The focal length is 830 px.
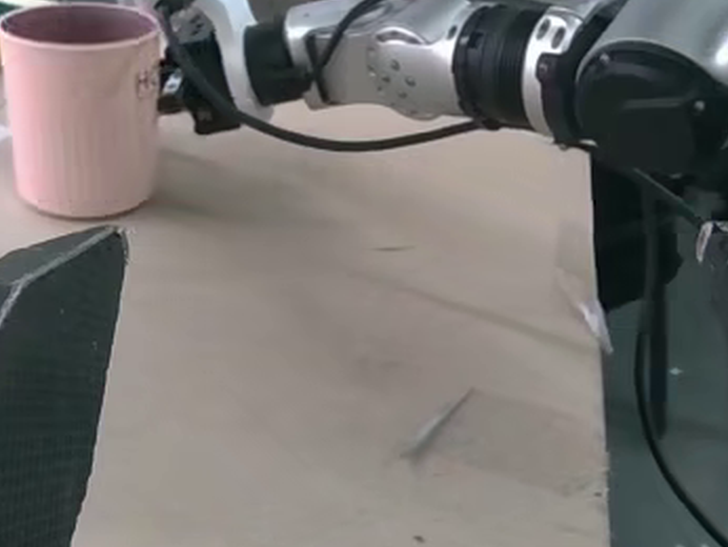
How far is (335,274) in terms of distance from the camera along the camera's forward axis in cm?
41.4

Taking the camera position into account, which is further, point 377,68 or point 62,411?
point 377,68

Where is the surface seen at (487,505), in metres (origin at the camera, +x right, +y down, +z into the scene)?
(0.043, 0.082, 0.303)

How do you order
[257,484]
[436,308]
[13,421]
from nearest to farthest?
[13,421]
[257,484]
[436,308]

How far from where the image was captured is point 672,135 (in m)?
0.331

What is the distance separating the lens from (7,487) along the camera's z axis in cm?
7.0

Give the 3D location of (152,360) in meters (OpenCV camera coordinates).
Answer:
(-0.085, 0.035, 0.337)

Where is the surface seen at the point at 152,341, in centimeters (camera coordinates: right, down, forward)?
(-8.8, 2.8, 34.8)

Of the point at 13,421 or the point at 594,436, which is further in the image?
the point at 594,436

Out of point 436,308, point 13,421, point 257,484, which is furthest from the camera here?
point 436,308

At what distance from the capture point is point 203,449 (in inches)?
11.91

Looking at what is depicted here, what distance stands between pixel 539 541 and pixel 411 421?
67 mm

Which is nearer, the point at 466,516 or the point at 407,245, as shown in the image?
the point at 466,516

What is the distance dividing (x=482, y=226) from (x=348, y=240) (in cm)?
8.6

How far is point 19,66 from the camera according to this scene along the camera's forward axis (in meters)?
0.390

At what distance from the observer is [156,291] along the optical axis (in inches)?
14.89

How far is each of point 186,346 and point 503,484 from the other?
0.138m

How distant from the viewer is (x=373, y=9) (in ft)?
1.359

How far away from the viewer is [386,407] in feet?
1.110

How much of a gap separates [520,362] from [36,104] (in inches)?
10.24

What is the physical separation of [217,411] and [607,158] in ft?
0.636

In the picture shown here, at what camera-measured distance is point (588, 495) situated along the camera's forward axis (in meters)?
0.315

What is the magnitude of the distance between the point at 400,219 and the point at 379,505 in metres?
0.209
